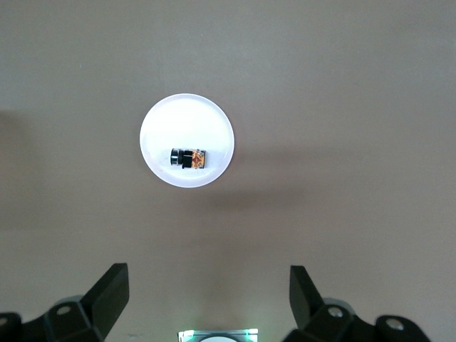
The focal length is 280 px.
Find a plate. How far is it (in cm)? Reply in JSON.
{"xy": [184, 121], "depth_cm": 54.7}
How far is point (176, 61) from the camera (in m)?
0.521
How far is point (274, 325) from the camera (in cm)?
66.0
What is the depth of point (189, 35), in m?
0.510
